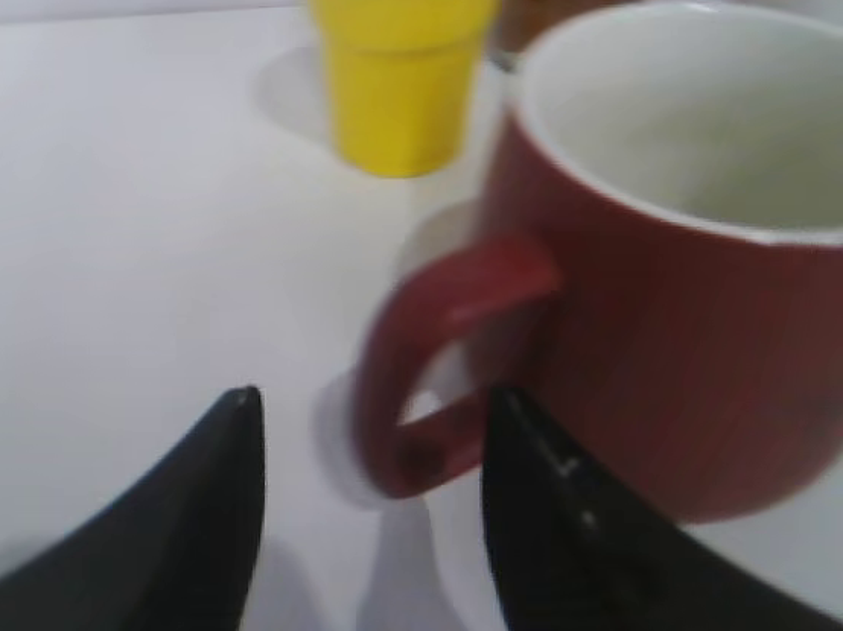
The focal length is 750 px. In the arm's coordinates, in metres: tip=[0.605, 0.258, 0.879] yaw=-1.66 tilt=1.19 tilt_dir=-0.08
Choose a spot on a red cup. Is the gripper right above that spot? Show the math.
Red cup: pixel (729, 338)
Spot straight below the gripper: (372, 579)
Error right in the picture ≈ 0.057 m
Error up in the picture ≈ 0.011 m
Picture right, in the arm's axes = (cos(yaw), sin(yaw)) = (cos(-1.66), sin(-1.66)) = (-0.089, -0.996)
Picture up, in the arm's axes = (-sin(yaw), cos(yaw)) = (0.996, -0.089)
Move = error right * picture right + error up * picture up = 0.057 * (-0.089, -0.996) + 0.011 * (0.996, -0.089) = (0.006, -0.058) m
New position = tip + move = (0.605, 0.258) + (0.006, -0.058) = (0.611, 0.200) m
Length of the move = sqrt(0.006^2 + (-0.058)^2) = 0.058 m
Lined up (within 0.02 m)? 0.058 >= 0.02, so no
